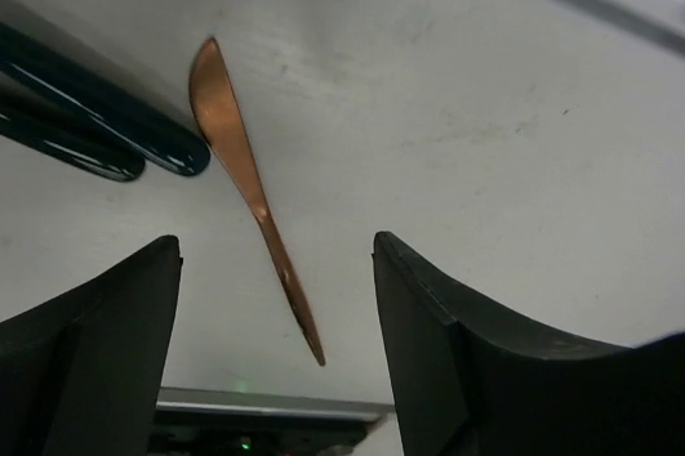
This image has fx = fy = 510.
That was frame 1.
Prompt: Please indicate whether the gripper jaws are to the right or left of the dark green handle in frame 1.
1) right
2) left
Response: 1) right

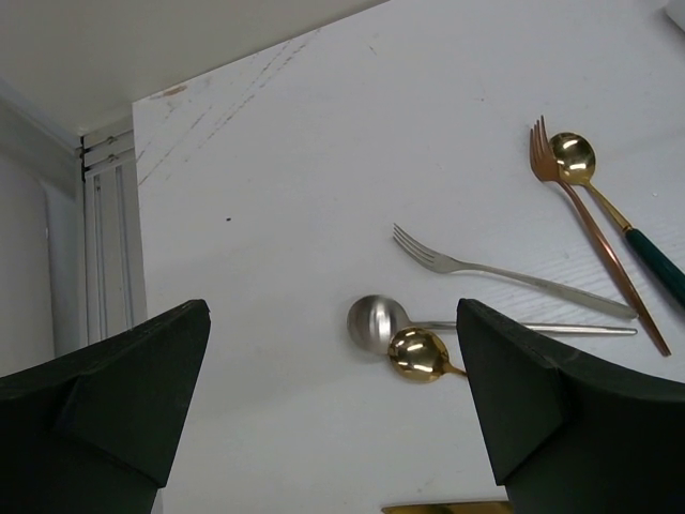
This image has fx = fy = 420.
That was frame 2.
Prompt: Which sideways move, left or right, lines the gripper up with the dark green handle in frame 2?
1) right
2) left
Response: 1) right

